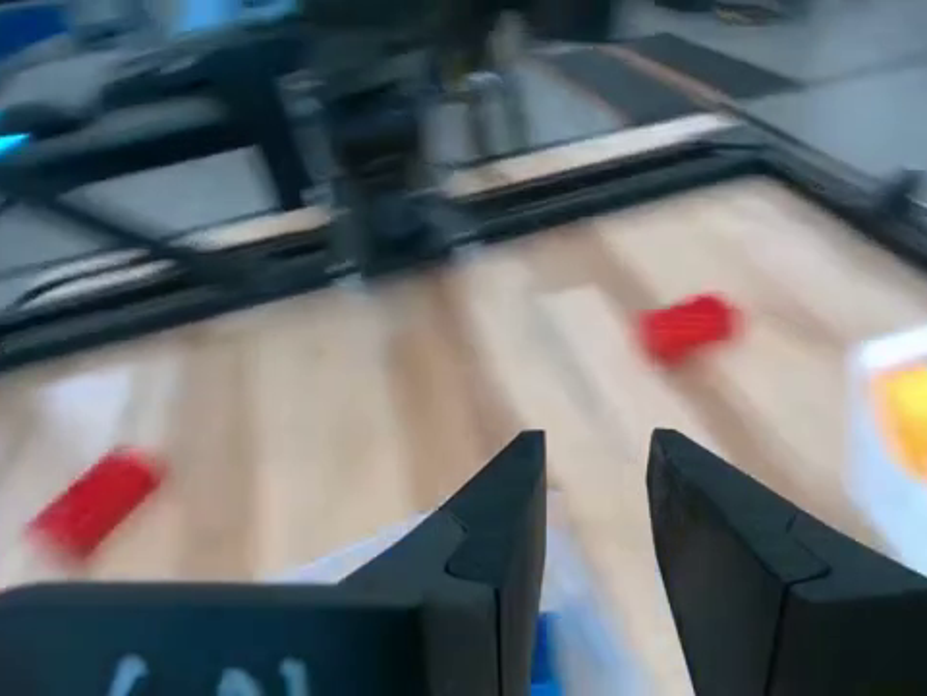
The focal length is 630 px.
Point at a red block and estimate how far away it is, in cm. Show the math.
Position in the image: (120, 480)
Opposite edges: (78, 481), (119, 522)
Apparent size = √((119 − 78)² + (522 − 481)²) = 58 px
Actual size ≈ 3.5 cm
Distance from the camera = focal length × actual size / apparent size = 630 × 3.5 / 58 = 38.0 cm
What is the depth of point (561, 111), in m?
3.282
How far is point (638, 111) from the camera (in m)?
3.159
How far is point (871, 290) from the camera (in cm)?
45.7
